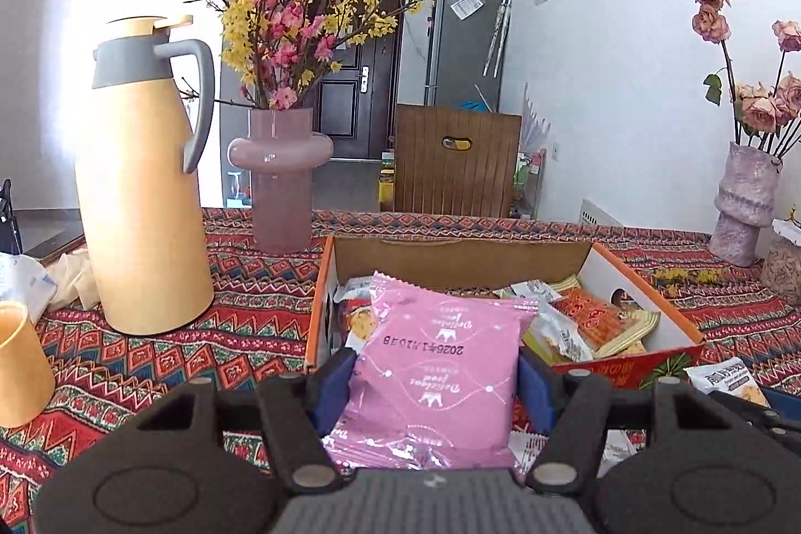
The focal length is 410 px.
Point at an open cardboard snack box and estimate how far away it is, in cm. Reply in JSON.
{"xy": [463, 257], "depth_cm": 47.7}
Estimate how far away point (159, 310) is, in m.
0.34
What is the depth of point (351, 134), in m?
4.67
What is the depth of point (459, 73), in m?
2.93
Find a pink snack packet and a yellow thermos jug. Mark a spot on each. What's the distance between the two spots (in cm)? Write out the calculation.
Pink snack packet: at (437, 371), depth: about 13.5 cm
Yellow thermos jug: at (144, 183), depth: about 29.9 cm
Difference across the image: about 28.2 cm
Depth difference = 29.9 - 13.5 = 16.4 cm
Straight-line distance = sqrt(difference across the image^2 + depth difference^2) = sqrt(28.2^2 + 16.4^2) = 32.6 cm
